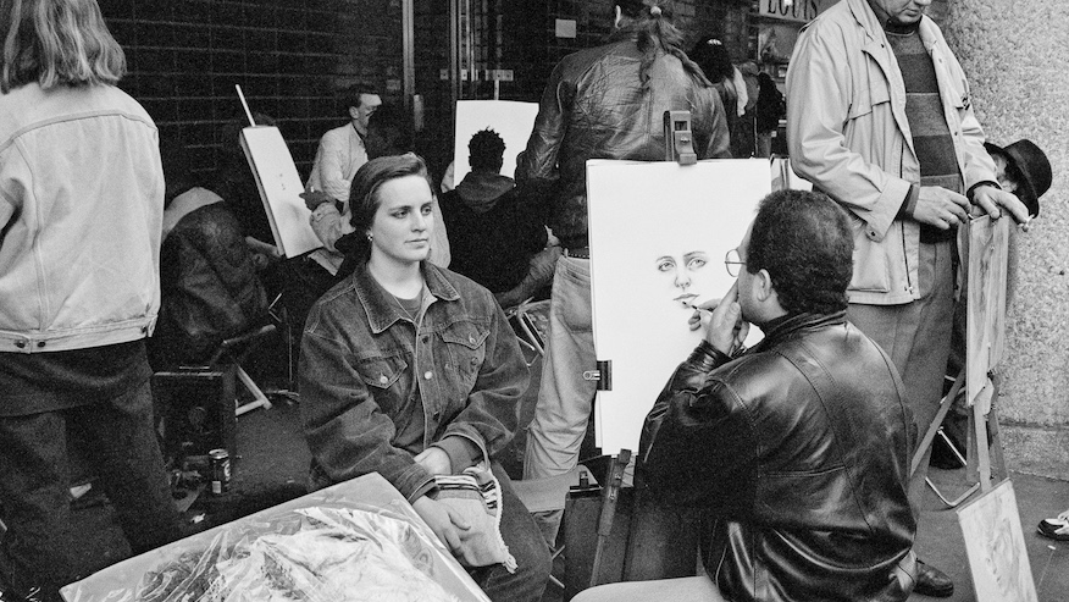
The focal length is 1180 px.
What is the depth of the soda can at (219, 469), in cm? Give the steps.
Edge pixels: (217, 448), (221, 494)
Real size ≈ 17.1 cm
Apparent size = √((221 − 217)² + (494 − 448)²) = 46 px
Depth = focal length × real size ÷ apparent size = 1180 × 17.1 ÷ 46 = 438.7 cm
